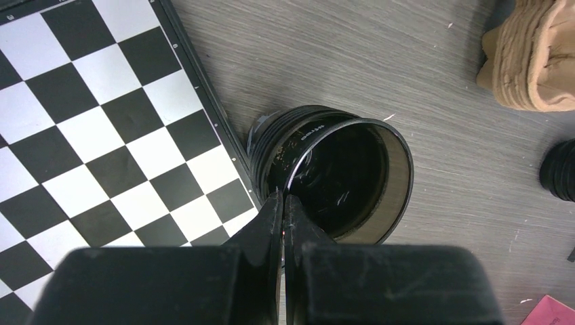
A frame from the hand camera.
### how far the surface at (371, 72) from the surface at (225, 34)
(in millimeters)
153mm

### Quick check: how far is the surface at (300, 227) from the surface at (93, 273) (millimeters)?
70mm

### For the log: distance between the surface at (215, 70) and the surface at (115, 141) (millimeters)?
105mm

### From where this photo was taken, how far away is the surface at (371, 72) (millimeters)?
309mm

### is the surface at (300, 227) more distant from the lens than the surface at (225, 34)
Nope

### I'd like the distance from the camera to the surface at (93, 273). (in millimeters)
32mm

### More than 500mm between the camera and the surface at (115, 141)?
Nope

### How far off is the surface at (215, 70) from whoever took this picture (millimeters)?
265mm

